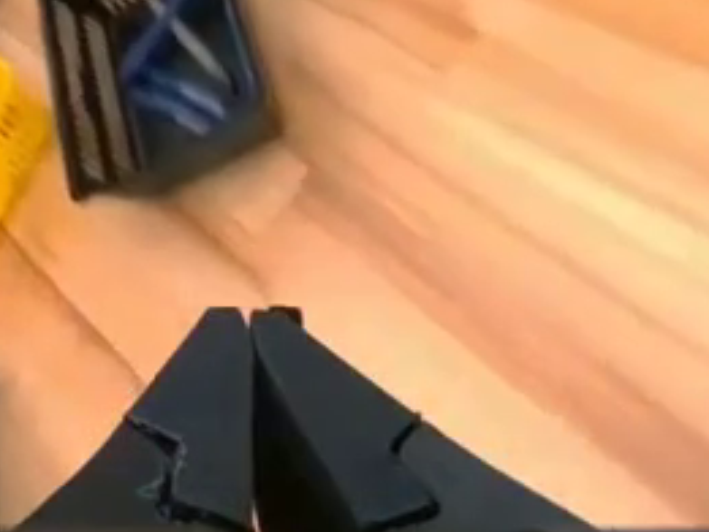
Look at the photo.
Q1. Tell me which of the spot at pixel (620, 359) and the spot at pixel (286, 52) sits nearer to the lens.
A1. spot at pixel (620, 359)

Q2. What's the camera-distance offset of the spot at pixel (1, 153) beyond the spot at pixel (596, 245), in centimeters? Roughly is fine. Leave out the unit.
A2. 10

Q3. Could you estimate how far the spot at pixel (194, 33) is from the camera, in centimeters? Roughly is fine. Leave out the unit.
A3. 47

Q4. How far away does the spot at pixel (637, 6) sit from the point where this was shot, in centimeters? Roughly is fine. Leave out the unit.
A4. 39

Q5. What's the depth of the spot at pixel (406, 218) in this frame, in centimeters? Roughly is fine. Leave out the unit.
A5. 41

Q6. how far is the spot at pixel (596, 245) from the spot at pixel (1, 153) in real life
Use centimeters. Roughly is fine. Leave out the unit.
A6. 32

